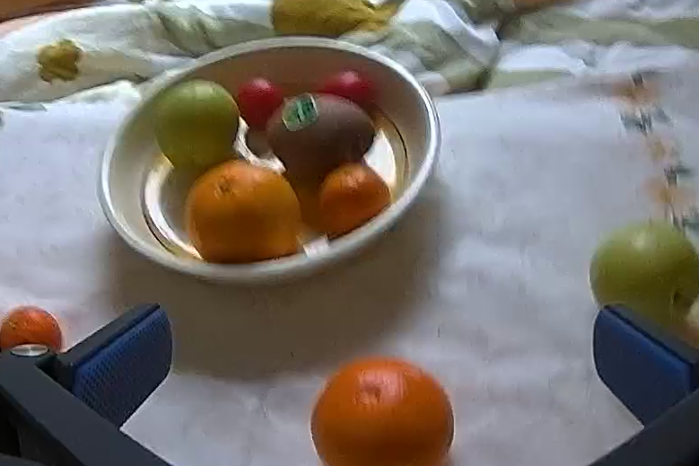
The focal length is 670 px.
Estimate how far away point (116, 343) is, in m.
0.106
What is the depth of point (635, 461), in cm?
6.3
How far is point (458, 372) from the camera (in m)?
0.294
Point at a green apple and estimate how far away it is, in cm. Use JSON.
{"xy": [196, 116], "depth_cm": 37.5}
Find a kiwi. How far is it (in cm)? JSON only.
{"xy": [315, 132], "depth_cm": 36.0}
